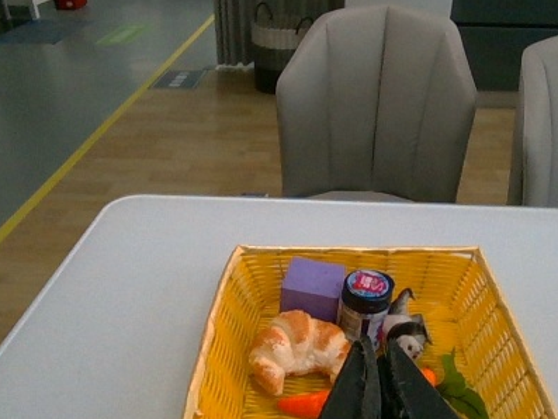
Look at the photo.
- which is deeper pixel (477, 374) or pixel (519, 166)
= pixel (519, 166)
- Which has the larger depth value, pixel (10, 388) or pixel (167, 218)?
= pixel (167, 218)
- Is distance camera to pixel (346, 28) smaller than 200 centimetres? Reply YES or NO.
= YES
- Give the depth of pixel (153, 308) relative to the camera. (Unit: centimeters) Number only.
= 65.1
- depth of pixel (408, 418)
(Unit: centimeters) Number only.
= 7.5
